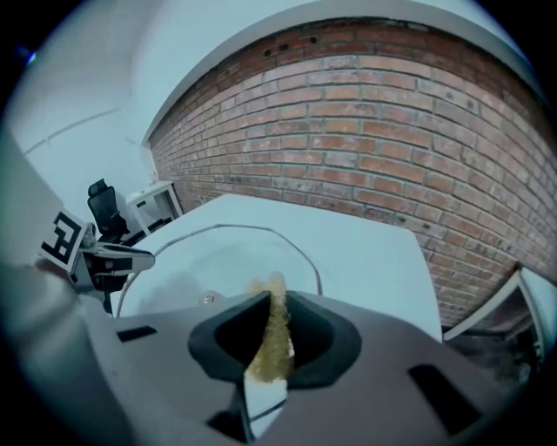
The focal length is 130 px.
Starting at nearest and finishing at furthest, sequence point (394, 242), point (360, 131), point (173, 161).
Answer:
1. point (394, 242)
2. point (360, 131)
3. point (173, 161)

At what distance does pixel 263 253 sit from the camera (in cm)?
28.3

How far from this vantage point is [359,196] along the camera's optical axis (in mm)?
440

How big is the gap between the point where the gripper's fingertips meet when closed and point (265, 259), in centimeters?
16.6

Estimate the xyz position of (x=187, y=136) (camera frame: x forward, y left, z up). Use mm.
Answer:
(773, 700, 682)

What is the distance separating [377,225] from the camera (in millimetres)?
347

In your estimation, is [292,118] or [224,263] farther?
[292,118]

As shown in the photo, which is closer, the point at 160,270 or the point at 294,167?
the point at 160,270

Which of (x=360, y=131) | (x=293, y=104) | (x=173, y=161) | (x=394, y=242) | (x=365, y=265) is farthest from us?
(x=173, y=161)

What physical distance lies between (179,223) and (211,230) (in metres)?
0.170

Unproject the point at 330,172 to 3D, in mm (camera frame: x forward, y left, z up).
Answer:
(456, -191, 197)

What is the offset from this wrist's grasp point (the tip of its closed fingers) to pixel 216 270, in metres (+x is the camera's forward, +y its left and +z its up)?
(0.142, 0.123, -0.039)

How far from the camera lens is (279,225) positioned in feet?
1.235

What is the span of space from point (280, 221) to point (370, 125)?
42.4 centimetres

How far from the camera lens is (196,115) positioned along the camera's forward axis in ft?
2.073

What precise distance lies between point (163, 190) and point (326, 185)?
175.8 cm

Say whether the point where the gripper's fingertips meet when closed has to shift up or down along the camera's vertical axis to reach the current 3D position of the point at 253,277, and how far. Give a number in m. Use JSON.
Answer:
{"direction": "down", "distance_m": 0.044}

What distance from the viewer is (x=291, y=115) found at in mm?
411

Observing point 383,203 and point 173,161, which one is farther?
point 173,161

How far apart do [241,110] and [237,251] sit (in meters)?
0.635

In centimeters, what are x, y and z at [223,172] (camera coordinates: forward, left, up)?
(76.1, 35.3, 33.2)

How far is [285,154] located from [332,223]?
0.347 meters

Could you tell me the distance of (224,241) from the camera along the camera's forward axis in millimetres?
325

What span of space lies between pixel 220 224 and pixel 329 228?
329 mm

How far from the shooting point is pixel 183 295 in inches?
7.76

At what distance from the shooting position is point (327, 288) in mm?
206

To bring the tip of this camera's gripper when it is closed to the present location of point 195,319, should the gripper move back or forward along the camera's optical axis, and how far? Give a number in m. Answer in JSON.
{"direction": "back", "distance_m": 0.052}
